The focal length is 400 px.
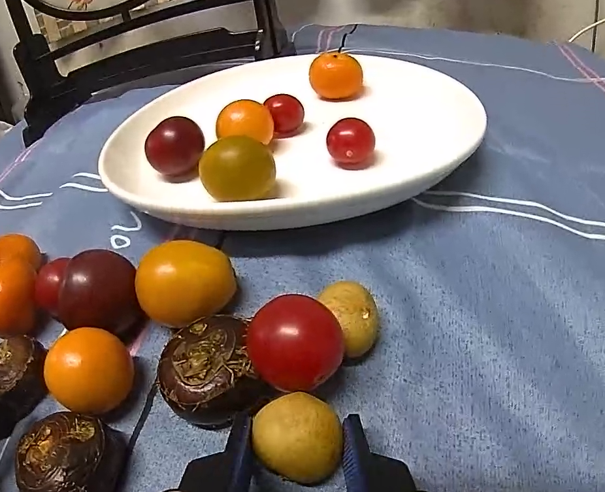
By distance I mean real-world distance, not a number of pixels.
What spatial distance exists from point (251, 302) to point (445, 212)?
0.364ft

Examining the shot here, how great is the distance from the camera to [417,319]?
0.155 m

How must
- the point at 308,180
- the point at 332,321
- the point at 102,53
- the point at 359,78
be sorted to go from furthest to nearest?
the point at 102,53
the point at 359,78
the point at 308,180
the point at 332,321

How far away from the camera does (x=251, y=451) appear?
0.342 ft

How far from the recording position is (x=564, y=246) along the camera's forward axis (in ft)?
0.577

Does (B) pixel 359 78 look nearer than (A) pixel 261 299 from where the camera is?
No

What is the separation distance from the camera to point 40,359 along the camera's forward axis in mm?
148

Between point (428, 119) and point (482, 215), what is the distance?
0.343ft

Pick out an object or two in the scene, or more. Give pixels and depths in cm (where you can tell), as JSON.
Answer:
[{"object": "dark wooden screen stand", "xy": [138, 49], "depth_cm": 43.8}, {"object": "white oval plate", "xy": [433, 95], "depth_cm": 28.5}, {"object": "small yellow fruit", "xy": [296, 436], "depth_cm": 10.2}, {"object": "red tomato", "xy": [293, 341], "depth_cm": 11.3}, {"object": "brown water chestnut", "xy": [203, 366]}]

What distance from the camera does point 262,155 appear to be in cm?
20.1

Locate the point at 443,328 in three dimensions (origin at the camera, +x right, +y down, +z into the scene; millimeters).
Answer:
(56, 31, 151)

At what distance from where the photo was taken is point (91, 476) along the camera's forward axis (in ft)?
0.332

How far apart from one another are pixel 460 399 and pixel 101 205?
0.253 meters

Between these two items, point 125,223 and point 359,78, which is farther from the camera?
point 359,78

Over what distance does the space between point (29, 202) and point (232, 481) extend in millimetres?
333

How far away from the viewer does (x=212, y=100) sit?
0.341 m

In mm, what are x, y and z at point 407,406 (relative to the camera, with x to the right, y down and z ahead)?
(36, 54, 127)

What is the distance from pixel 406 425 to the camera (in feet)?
0.398
